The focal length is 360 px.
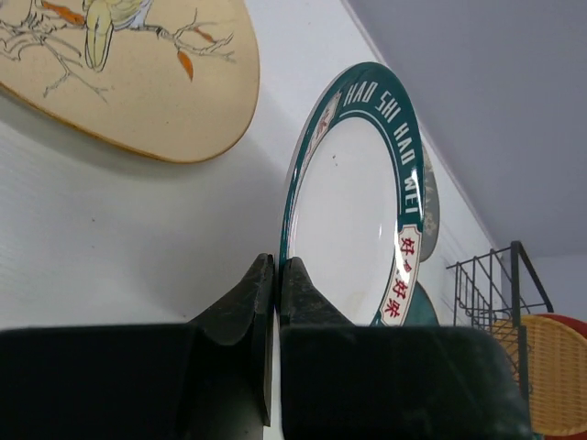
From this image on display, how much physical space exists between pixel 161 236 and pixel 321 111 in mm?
134

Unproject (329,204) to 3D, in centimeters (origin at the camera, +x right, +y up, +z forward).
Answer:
(1.9, 1.1, 20.0)

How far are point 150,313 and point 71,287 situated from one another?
0.046 meters

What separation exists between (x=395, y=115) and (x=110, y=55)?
0.599 feet

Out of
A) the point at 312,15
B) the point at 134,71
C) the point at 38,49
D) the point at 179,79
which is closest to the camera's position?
the point at 38,49

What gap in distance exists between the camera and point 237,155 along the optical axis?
29.0 centimetres

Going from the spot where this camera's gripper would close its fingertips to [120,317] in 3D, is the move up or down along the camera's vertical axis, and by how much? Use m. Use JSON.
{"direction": "down", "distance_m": 0.036}

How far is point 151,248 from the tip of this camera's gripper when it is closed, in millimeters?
112

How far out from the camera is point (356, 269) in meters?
0.233

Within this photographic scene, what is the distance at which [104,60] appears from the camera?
8.30 inches

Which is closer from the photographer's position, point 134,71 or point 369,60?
point 134,71

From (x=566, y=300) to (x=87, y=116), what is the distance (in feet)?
3.202

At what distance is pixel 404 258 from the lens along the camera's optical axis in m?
0.281

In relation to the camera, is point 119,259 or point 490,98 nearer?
point 119,259

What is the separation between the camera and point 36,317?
0.568ft

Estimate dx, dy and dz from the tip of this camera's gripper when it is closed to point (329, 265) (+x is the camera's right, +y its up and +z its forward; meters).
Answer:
(0.025, -0.007, 0.055)

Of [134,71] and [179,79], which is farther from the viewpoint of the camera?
[179,79]

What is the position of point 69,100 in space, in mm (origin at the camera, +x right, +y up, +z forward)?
(-121, 67, 189)

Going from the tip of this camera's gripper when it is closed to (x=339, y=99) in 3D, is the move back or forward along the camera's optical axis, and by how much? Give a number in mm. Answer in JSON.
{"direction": "forward", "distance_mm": 30}

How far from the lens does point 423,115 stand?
0.637m

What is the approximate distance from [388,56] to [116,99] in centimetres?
47.4

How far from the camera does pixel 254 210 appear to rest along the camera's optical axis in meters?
0.294

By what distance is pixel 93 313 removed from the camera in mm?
192

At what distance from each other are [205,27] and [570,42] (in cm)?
49.6

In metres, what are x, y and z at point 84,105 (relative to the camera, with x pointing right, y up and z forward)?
(-0.116, 0.066, 0.195)

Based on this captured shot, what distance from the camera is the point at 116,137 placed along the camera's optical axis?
200 mm

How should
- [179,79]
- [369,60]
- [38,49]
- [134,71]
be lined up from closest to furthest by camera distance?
[38,49], [134,71], [179,79], [369,60]
